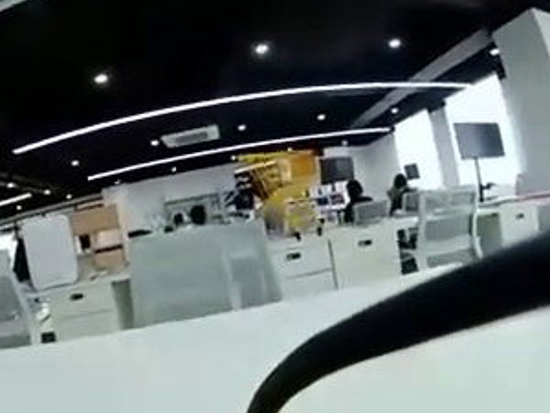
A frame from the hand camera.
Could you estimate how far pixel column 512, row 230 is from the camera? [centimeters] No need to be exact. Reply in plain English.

Pixel column 512, row 230 has a depth from the camera of 222 cm.

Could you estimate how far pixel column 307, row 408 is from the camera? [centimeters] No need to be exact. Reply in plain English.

Pixel column 307, row 408 has a depth from the camera of 29 cm.

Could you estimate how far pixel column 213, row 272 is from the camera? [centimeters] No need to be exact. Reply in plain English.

Pixel column 213, row 272 has a depth from the camera of 116 cm.

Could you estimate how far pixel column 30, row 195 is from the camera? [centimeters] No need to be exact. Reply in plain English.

Pixel column 30, row 195 has a depth from the camera of 437 cm.

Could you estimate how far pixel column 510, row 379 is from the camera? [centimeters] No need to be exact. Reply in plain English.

Pixel column 510, row 379 has a depth from the camera of 26 cm.

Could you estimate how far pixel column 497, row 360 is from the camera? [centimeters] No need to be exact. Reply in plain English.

Pixel column 497, row 360 has a depth from the camera of 30 cm.

